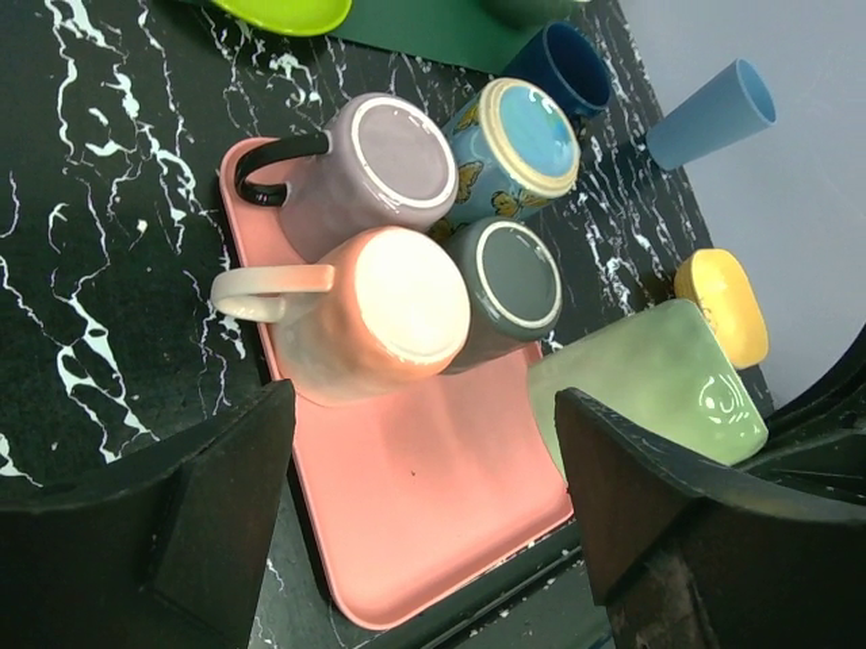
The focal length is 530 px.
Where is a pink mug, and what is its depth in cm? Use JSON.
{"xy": [380, 168], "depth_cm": 28.6}
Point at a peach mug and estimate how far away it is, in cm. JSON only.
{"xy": [368, 321], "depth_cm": 24.7}
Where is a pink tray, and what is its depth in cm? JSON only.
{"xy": [430, 479], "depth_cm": 34.8}
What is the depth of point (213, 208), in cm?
31.6
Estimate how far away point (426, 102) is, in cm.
45.7
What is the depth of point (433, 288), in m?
0.28
